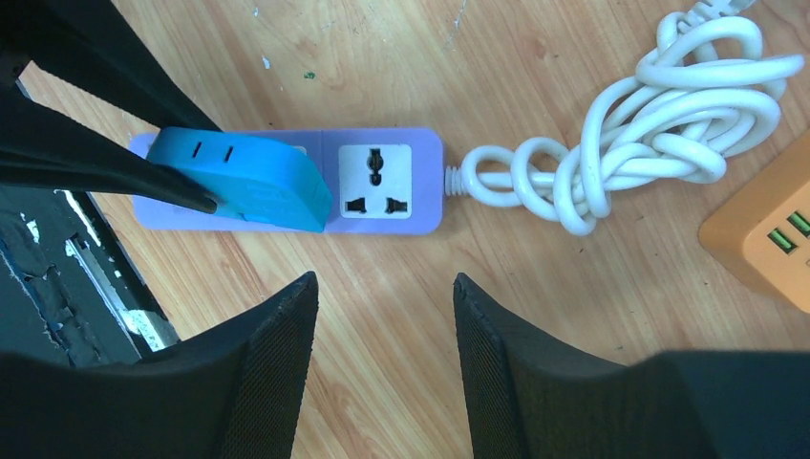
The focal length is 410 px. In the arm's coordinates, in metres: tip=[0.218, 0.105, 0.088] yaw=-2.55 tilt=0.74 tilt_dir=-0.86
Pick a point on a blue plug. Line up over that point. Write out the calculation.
Blue plug: pixel (263, 179)
Spot straight below the gripper: (405, 244)
Gap right in the picture ≈ -0.040 m
Gap up in the picture ≈ 0.037 m
Picture right, in the arm's axes = (cos(yaw), sin(yaw)) = (cos(-2.55), sin(-2.55)) = (-0.830, -0.558)
Picture up, in the arm's axes = (-sin(yaw), cos(yaw)) = (0.558, -0.830)
Move = gap right · picture right + gap up · picture up = -0.040 · (-0.830, -0.558) + 0.037 · (0.558, -0.830) = (0.054, -0.008) m
Target = tip + move = (0.218, 0.105) + (0.054, -0.008) = (0.272, 0.097) m
Distance to move = √(0.054² + (-0.008)²) = 0.055 m
Lined up to begin with (within 0.02 m)? 0.055 ≥ 0.02, so no
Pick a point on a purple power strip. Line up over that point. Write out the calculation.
Purple power strip: pixel (161, 215)
Spot straight below the gripper: (405, 244)
Gap right in the picture ≈ -0.124 m
Gap up in the picture ≈ 0.017 m
Picture right, in the arm's axes = (cos(yaw), sin(yaw)) = (cos(-2.55), sin(-2.55)) = (-0.830, -0.558)
Picture up, in the arm's axes = (-sin(yaw), cos(yaw)) = (0.558, -0.830)
Move = gap right · picture right + gap up · picture up = -0.124 · (-0.830, -0.558) + 0.017 · (0.558, -0.830) = (0.112, 0.055) m
Target = tip + move = (0.218, 0.105) + (0.112, 0.055) = (0.330, 0.160) m
Distance to move = √(0.112² + 0.055²) = 0.125 m
Lined up to begin with (within 0.02 m)? 0.125 ≥ 0.02, so no
